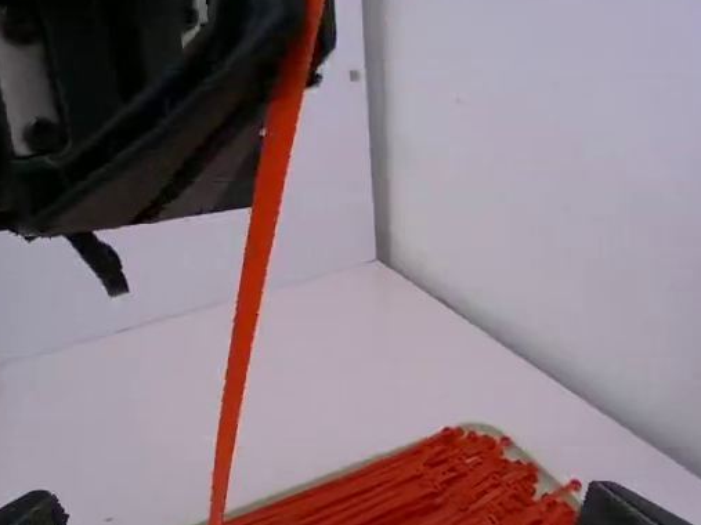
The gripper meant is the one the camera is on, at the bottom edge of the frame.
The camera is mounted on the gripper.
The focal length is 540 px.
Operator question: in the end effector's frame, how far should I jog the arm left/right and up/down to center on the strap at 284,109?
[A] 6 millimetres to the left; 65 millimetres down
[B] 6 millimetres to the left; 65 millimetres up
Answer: [B]
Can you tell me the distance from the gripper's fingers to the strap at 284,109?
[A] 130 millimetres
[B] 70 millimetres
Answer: [B]
